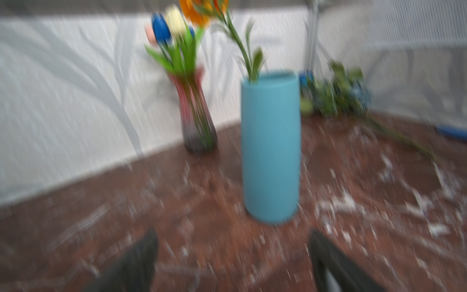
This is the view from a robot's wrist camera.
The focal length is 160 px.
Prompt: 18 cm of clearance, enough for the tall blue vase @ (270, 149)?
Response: Yes.

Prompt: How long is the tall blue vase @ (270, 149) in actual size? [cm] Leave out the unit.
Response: 22.3

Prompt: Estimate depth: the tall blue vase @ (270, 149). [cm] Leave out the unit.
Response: 21.6

